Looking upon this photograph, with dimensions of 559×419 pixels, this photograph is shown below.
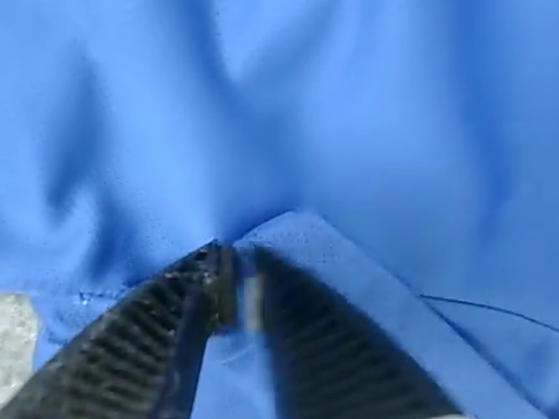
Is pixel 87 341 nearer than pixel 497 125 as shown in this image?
Yes

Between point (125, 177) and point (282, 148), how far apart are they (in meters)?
0.034

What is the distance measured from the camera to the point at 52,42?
0.115 m

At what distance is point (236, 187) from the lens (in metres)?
0.125

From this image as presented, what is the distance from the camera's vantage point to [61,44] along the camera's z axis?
11.5 centimetres

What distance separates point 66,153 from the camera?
0.122 meters

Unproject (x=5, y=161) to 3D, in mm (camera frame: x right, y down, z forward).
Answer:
(-57, -10, 121)

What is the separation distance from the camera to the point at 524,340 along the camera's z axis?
139 mm

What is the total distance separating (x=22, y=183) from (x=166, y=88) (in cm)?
3.7

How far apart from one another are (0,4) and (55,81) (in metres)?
0.017

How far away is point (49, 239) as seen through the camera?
126mm

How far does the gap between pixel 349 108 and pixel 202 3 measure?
3.6 cm

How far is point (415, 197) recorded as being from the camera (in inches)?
5.03

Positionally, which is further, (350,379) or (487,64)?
(487,64)

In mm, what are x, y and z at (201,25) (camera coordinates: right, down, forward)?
(-15, -37, 115)

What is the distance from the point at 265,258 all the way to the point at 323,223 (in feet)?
0.049

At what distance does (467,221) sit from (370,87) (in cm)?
3.7

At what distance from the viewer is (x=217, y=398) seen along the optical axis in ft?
0.470

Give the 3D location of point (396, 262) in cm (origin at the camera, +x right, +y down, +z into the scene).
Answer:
(2.6, 1.2, 13.3)

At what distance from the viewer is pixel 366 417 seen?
86 millimetres
